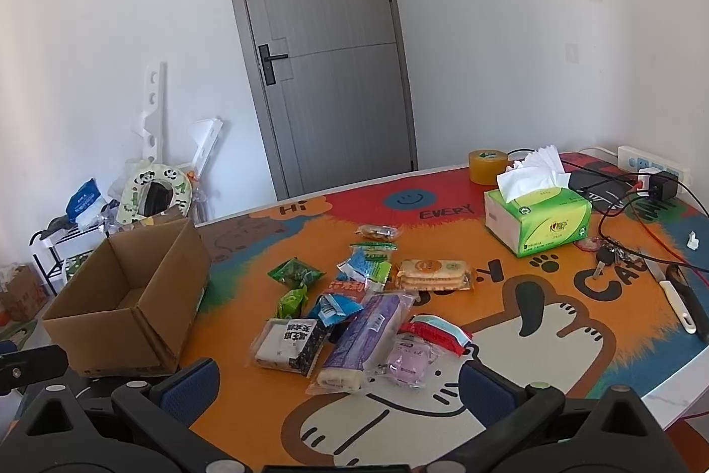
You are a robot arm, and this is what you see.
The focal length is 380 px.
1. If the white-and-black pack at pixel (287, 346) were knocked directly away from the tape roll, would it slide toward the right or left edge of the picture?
left
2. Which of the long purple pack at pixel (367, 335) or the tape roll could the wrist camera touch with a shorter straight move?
the long purple pack
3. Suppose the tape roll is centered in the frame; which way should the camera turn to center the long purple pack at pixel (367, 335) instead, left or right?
left
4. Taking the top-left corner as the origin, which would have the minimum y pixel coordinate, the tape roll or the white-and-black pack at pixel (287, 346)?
the tape roll
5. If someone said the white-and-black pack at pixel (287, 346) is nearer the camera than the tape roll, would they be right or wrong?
right
